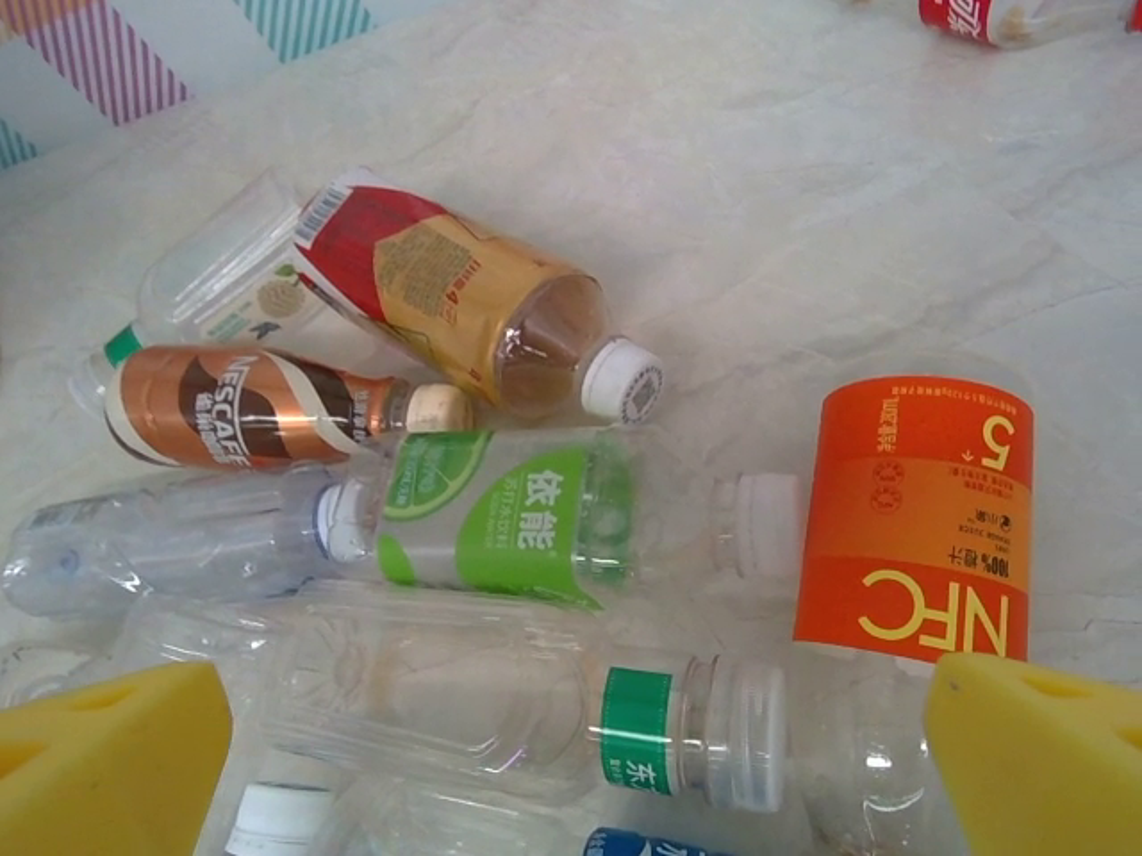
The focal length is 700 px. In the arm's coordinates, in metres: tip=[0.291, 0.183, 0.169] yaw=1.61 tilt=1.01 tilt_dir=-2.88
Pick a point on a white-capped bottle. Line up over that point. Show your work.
White-capped bottle: at (703, 730)
Spot straight below the gripper: (714, 757)
Offset right in the picture ~ -0.002 m
Offset up in the picture ~ 0.006 m
Picture right, in the arm's axes = (cos(yaw), sin(yaw)) = (cos(1.61), sin(1.61)) = (-0.039, 0.999)
Picture up, in the arm's axes = (-sin(yaw), cos(yaw)) = (-0.999, -0.039)
Move = offset right * picture right + offset up * picture up = -0.002 * (-0.039, 0.999) + 0.006 * (-0.999, -0.039) = (-0.006, -0.002) m
Goal = tip + move = (0.291, 0.183) + (-0.006, -0.002) = (0.285, 0.181) m
Length of the move = sqrt((-0.006)**2 + (-0.002)**2) = 0.006 m
Lined up before the move (within 0.02 m)? 0.006 < 0.02, so yes
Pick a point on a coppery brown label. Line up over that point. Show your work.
Coppery brown label: at (227, 409)
Spot straight below the gripper: (714, 757)
Offset right in the picture ~ -0.188 m
Offset up in the picture ~ 0.138 m
Picture right, in the arm's axes = (cos(yaw), sin(yaw)) = (cos(1.61), sin(1.61)) = (-0.039, 0.999)
Picture up, in the arm's axes = (-sin(yaw), cos(yaw)) = (-0.999, -0.039)
Move = offset right * picture right + offset up * picture up = -0.188 * (-0.039, 0.999) + 0.138 * (-0.999, -0.039) = (-0.131, -0.193) m
Goal = tip + move = (0.291, 0.183) + (-0.131, -0.193) = (0.160, -0.010) m
Length of the move = sqrt((-0.131)**2 + (-0.193)**2) = 0.233 m
Lined up before the move (within 0.02 m)? 0.233 >= 0.02, so no
